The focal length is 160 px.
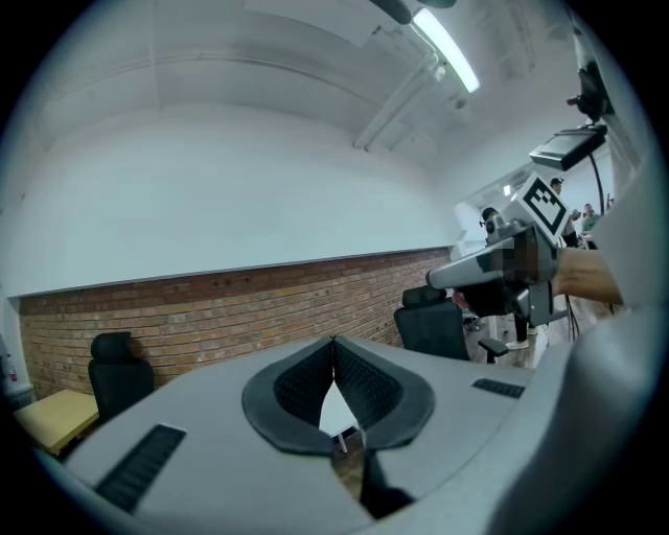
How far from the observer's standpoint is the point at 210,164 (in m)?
0.787

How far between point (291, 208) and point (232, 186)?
409mm

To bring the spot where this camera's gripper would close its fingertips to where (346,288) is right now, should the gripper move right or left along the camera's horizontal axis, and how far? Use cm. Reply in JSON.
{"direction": "right", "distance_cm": 10.1}

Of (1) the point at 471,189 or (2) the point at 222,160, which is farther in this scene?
(1) the point at 471,189

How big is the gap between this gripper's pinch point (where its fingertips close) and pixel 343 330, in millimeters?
1094

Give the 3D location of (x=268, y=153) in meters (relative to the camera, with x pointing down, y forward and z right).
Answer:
(-0.879, 1.032, -0.504)

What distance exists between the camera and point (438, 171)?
245.6cm

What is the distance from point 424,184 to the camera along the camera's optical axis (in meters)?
2.427

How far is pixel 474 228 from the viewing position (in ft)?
9.657

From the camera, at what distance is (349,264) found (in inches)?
51.05

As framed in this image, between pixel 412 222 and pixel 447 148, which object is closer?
pixel 412 222

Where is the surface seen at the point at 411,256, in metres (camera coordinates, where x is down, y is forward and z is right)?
(-0.104, 1.776, 0.944)

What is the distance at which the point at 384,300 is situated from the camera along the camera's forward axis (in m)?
1.381

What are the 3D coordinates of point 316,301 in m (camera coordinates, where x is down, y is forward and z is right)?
(0.254, 1.078, -0.114)

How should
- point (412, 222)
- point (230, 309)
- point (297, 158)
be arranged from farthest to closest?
point (412, 222) > point (297, 158) > point (230, 309)

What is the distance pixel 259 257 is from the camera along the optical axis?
2.746 feet

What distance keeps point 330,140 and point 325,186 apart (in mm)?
743

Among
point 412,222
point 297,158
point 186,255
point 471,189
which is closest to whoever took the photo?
point 186,255

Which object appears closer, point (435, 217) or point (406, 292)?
point (406, 292)

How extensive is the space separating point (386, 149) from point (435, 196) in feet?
4.227

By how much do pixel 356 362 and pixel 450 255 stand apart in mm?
3136

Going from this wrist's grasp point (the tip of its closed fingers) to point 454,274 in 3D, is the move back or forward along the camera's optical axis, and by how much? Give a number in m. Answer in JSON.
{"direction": "forward", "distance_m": 0.030}

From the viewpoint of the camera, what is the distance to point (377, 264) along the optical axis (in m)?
1.457

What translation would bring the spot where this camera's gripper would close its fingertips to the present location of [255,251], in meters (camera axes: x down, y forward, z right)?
(-0.132, 0.725, -0.441)

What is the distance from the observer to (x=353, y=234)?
1.225 m

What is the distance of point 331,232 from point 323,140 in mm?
1107

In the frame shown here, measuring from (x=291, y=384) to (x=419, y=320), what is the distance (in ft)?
4.049
